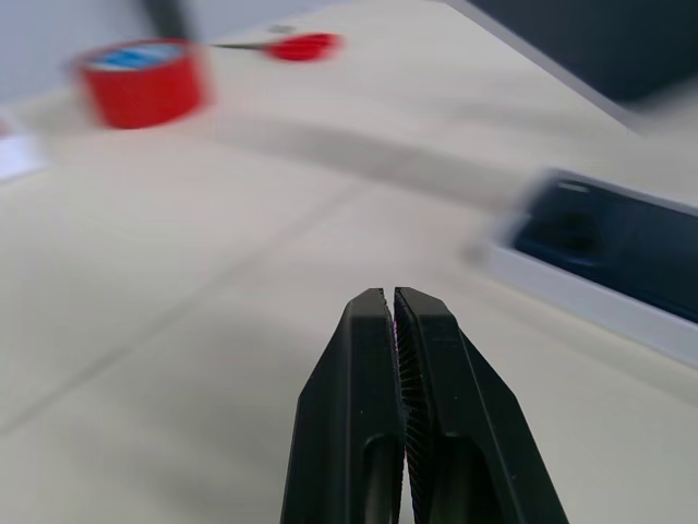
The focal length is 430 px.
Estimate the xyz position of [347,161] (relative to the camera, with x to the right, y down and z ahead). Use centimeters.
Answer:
(-0.1, -7.7, 32.3)

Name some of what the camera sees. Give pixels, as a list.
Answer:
- phone (623, 246)

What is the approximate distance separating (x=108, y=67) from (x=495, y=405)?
43.3cm

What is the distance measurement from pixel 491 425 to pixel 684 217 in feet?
0.772

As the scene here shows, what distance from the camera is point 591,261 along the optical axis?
206 mm

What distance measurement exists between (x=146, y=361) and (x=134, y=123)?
28.5cm

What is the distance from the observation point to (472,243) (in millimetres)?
239

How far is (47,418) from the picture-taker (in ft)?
0.584

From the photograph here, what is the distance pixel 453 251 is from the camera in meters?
0.236

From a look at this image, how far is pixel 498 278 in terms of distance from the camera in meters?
0.220

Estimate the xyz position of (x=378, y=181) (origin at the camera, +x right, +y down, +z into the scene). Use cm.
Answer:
(2.1, -5.7, 29.8)

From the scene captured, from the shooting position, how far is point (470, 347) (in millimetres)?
72

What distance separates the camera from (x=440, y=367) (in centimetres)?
6.7

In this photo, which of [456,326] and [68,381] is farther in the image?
[68,381]

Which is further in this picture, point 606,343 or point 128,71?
point 128,71

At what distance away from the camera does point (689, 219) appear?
0.740ft

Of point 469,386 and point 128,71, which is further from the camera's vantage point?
point 128,71

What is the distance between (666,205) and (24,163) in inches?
17.83
